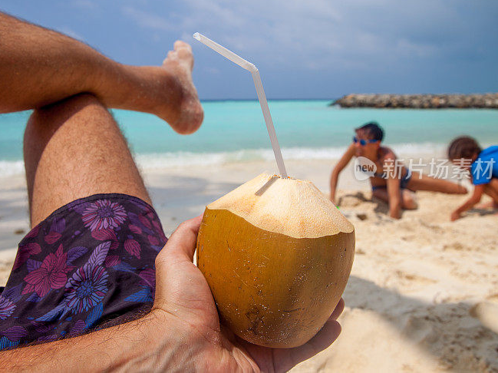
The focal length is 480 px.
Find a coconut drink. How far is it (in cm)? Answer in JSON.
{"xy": [274, 249], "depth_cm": 41.8}
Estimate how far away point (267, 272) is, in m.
0.42
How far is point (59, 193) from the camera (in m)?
0.55
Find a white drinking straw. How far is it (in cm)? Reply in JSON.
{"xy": [259, 94], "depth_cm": 44.7}
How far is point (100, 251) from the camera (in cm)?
48.0
